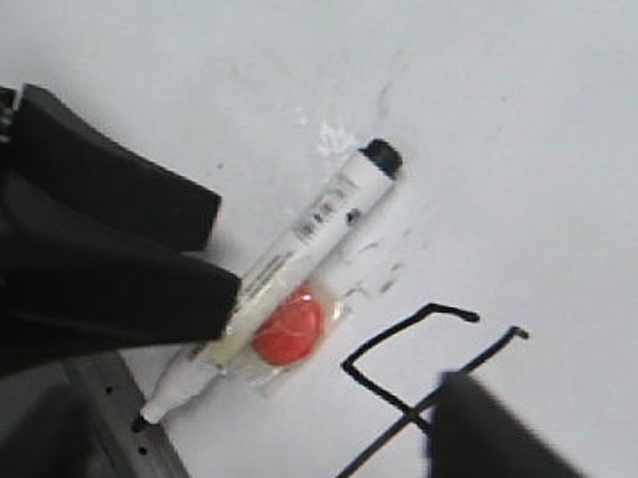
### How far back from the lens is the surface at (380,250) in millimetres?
299 mm

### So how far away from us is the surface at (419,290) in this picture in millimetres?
288 mm

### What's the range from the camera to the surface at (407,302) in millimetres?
290 mm

